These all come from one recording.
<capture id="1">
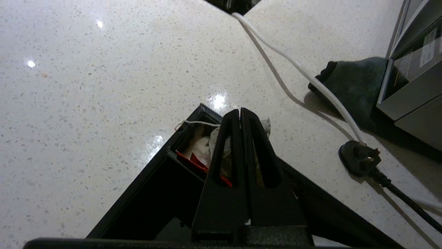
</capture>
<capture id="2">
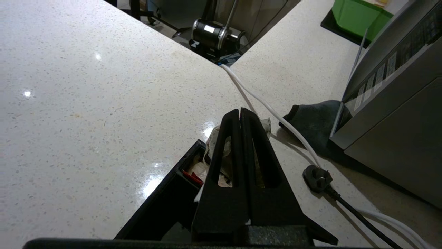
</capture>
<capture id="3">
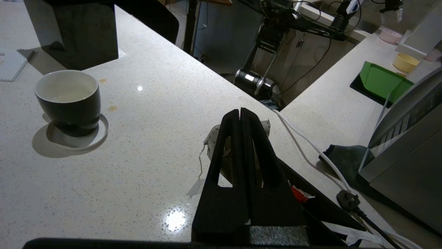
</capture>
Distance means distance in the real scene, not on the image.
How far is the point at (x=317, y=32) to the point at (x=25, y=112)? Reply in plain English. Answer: About 139.5 cm, straight-line.
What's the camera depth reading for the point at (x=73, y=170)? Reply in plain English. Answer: Depth: 37.1 cm.
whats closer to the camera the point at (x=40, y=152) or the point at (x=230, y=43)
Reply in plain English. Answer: Should be the point at (x=40, y=152).
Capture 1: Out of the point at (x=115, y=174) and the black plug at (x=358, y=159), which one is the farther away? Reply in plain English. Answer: The more distant is the black plug at (x=358, y=159).
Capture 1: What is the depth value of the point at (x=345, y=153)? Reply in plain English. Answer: Its depth is about 25.4 cm.
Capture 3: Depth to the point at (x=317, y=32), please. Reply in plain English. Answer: That's 131.0 cm.
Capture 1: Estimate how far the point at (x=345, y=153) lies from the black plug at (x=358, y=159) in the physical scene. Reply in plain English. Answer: roughly 1.5 cm
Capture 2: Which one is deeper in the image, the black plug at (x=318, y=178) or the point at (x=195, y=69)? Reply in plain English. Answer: The point at (x=195, y=69) lies farther out.
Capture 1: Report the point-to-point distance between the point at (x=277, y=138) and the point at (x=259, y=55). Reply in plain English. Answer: I get 13.6 cm.
